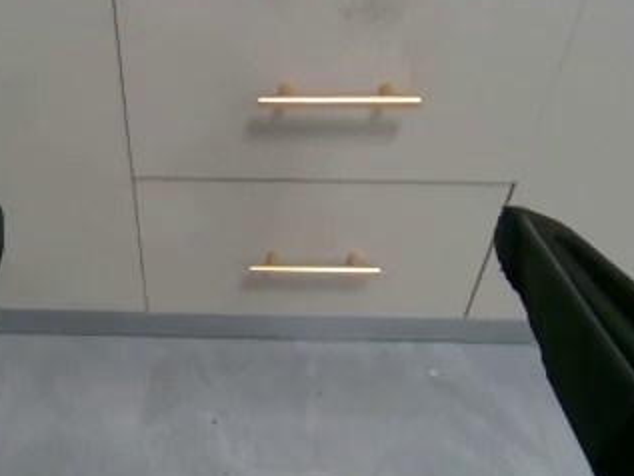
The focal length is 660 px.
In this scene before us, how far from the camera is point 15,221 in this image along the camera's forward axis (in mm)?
744

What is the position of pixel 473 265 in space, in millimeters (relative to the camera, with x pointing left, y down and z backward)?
(-194, 34, -878)

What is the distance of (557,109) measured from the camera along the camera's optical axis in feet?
2.367

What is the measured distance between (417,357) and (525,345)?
157 millimetres

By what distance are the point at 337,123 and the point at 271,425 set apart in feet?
1.199

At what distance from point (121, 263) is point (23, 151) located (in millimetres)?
200

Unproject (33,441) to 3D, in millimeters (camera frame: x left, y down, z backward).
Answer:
(333, 240, -730)

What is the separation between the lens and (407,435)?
811 millimetres

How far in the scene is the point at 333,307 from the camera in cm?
91.6

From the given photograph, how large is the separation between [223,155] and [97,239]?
0.205m

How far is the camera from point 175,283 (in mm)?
854

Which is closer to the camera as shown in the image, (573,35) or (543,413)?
(573,35)

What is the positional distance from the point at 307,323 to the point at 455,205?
26.3 centimetres

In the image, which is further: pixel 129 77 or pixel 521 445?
pixel 521 445

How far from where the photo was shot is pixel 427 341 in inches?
36.48

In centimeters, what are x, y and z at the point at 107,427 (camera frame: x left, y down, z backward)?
(25.1, 22.7, -75.7)

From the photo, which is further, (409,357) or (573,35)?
(409,357)

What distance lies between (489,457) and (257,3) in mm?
576

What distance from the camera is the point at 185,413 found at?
78.3cm

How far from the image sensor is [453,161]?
29.67 inches

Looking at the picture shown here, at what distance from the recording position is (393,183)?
76.7 cm
